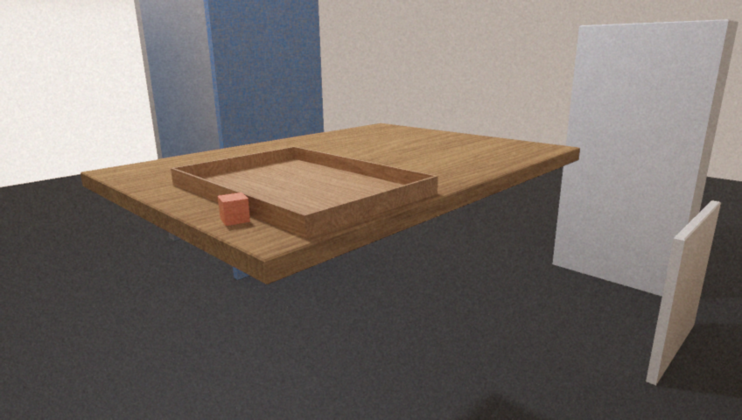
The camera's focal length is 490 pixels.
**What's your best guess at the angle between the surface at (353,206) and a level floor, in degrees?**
89

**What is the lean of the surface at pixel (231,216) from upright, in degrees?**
0

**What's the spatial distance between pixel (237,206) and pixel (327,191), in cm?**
17

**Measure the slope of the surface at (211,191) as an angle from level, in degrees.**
90

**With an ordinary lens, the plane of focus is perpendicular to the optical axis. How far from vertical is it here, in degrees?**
18

